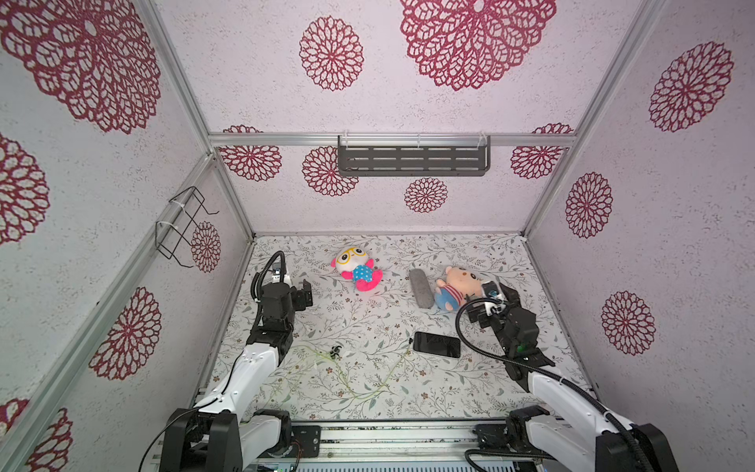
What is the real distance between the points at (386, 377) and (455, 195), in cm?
72.5
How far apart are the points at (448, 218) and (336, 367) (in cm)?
74.6
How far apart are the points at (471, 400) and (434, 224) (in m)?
0.706
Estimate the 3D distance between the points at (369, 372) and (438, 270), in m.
0.466
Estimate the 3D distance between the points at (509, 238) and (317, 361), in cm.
90.3
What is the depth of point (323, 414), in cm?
80.1
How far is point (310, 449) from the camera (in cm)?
74.1
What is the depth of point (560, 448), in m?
0.552
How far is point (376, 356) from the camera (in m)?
0.904
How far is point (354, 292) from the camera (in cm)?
105.3
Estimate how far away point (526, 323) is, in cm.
63.2
